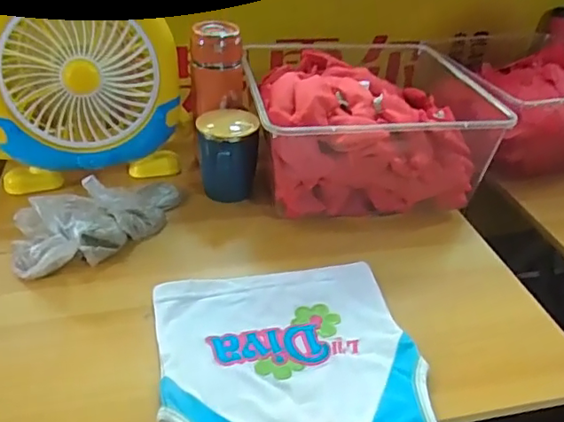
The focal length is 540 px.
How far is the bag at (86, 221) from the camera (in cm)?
64.1
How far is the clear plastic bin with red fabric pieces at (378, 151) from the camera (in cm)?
73.4
